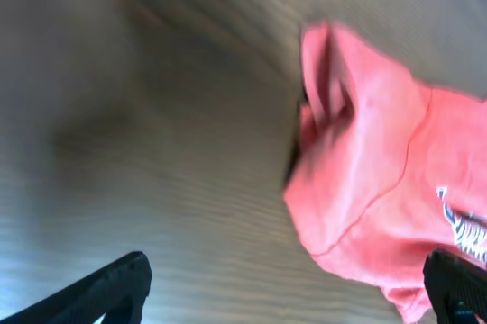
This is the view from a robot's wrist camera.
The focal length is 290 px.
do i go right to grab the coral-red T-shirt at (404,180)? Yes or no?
yes

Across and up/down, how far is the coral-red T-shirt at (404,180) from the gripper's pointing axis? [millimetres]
The gripper should go 108 mm right and 62 mm down.

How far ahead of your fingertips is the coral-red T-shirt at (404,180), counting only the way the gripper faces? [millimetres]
Something like 165 mm.

